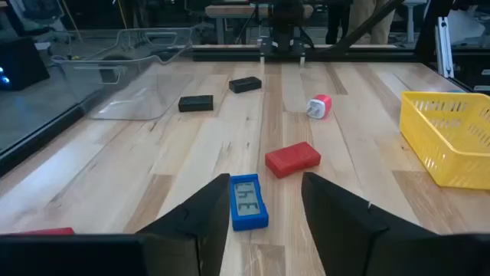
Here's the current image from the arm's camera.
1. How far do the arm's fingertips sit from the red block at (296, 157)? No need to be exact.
Approximately 0.20 m.
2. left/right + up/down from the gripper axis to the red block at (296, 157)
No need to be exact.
Right: 0.05 m, then down: 0.07 m.
